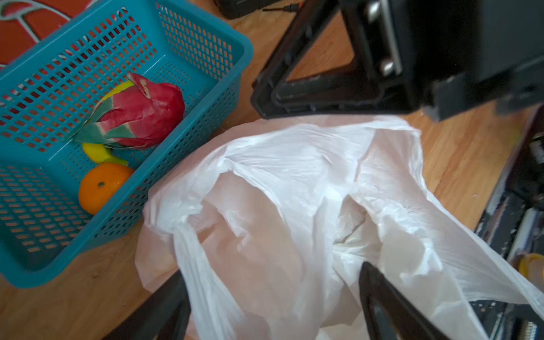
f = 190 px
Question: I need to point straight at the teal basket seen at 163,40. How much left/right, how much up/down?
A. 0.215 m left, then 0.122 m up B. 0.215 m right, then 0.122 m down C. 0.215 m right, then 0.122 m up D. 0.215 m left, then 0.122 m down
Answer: A. 0.215 m left, then 0.122 m up

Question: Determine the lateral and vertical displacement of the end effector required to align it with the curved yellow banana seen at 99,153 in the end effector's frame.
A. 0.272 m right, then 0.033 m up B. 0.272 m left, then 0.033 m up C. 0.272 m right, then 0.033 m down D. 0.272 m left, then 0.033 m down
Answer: D. 0.272 m left, then 0.033 m down

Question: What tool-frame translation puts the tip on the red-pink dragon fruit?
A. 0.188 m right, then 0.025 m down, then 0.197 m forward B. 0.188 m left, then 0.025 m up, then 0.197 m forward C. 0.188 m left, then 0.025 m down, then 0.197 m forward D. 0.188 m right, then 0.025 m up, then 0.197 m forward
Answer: B. 0.188 m left, then 0.025 m up, then 0.197 m forward

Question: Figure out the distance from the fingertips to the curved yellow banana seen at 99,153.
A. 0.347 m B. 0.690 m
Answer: A. 0.347 m

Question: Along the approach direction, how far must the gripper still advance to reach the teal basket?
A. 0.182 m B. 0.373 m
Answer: B. 0.373 m

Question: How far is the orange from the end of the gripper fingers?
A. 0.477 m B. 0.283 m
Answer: B. 0.283 m

